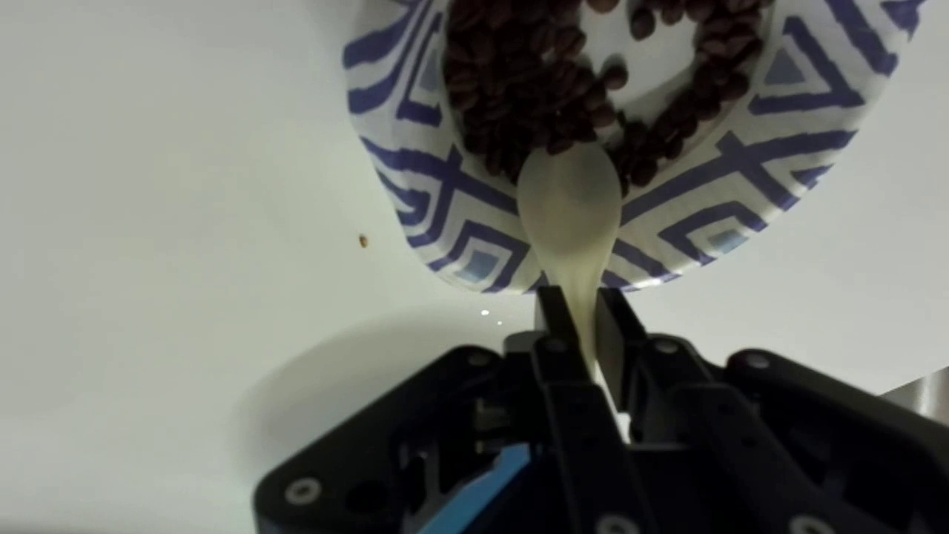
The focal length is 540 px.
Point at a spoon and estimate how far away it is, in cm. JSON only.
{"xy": [568, 186], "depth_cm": 18.3}
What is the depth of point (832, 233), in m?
0.26
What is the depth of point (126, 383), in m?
0.23
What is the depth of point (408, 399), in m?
0.11
